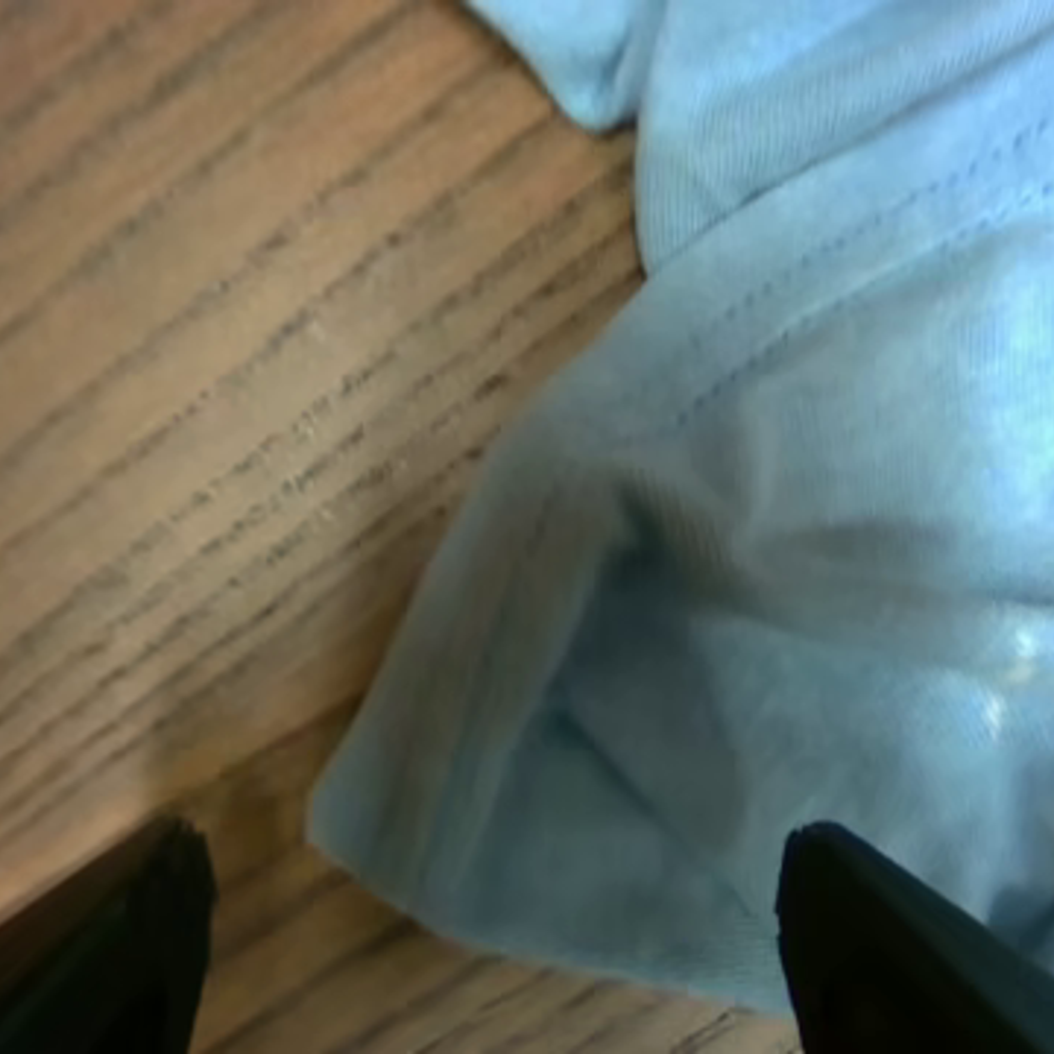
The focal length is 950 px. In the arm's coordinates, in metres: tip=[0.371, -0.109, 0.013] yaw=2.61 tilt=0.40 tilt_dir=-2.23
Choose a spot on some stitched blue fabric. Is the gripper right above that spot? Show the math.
Stitched blue fabric: pixel (941, 554)
Where the gripper would land: (483, 814)
Gap right in the image ~ 0.053 m
Gap up in the image ~ 0.031 m
Image right, in the arm's axes = (cos(yaw), sin(yaw)) = (cos(2.61), sin(2.61)) = (-0.862, 0.507)
Image up, in the arm's axes = (-sin(yaw), cos(yaw)) = (-0.507, -0.862)
Move = gap right * image right + gap up * image up = 0.053 * (-0.862, 0.507) + 0.031 * (-0.507, -0.862) = (-0.061, 0.000) m
Goal = tip + move = (0.371, -0.109) + (-0.061, 0.000) = (0.310, -0.109) m
Distance to move = sqrt((-0.061)**2 + 0.000**2) = 0.061 m
Lined up (within 0.02 m)? 0.061 >= 0.02, so no
